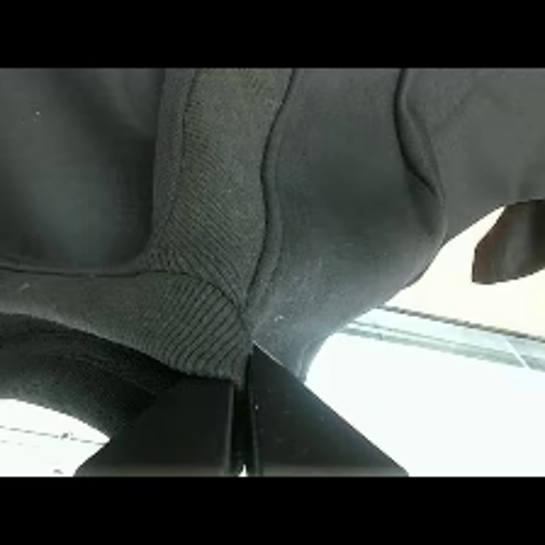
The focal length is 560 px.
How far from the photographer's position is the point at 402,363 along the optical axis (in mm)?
449

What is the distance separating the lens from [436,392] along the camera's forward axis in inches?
18.09

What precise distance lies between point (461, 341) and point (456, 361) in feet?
0.058

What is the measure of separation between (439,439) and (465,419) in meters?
0.028

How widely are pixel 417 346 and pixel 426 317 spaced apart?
26mm

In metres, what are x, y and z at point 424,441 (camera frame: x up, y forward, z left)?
(-0.120, 0.478, -0.161)

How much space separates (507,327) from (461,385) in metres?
0.060

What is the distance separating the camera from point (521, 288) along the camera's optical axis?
416mm

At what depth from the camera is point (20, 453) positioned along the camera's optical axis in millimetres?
424

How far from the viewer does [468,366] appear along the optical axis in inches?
17.67

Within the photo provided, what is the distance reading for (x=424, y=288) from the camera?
418 mm

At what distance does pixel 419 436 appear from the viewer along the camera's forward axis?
476 mm

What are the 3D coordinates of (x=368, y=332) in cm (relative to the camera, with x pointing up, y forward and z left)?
(-2.4, 43.9, -10.4)

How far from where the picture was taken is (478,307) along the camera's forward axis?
42.5 centimetres

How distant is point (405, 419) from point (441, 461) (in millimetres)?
55

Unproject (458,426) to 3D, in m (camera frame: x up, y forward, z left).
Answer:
(-0.106, 0.472, -0.188)

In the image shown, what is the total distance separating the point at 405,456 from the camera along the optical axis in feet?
1.581
